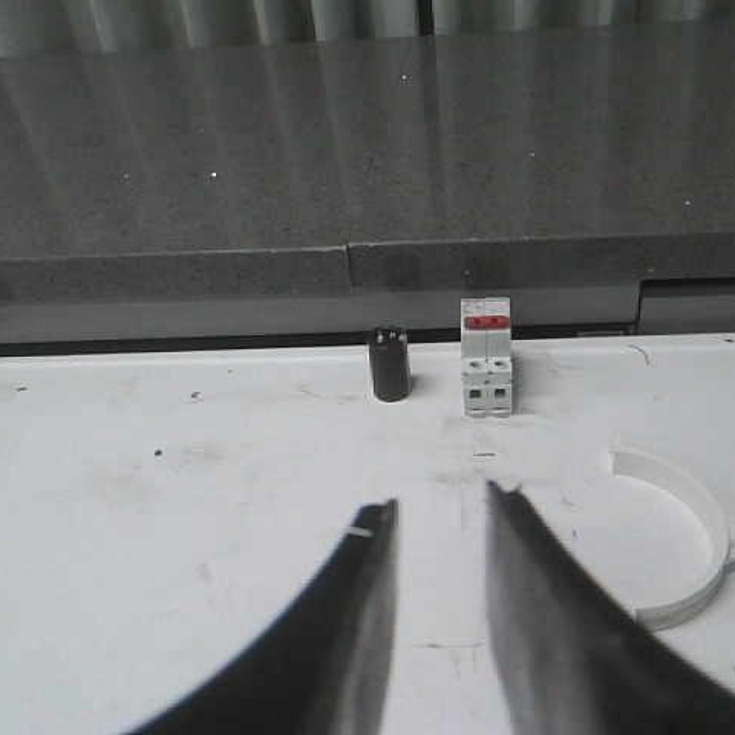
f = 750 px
Distance the end effector must still advance to draw level with the cylinder in m? 0.414 m
How close are the fingertips to the breaker, distance-wise in m? 0.410 m
Right or left: which way to slide the gripper toward the cylinder? Left
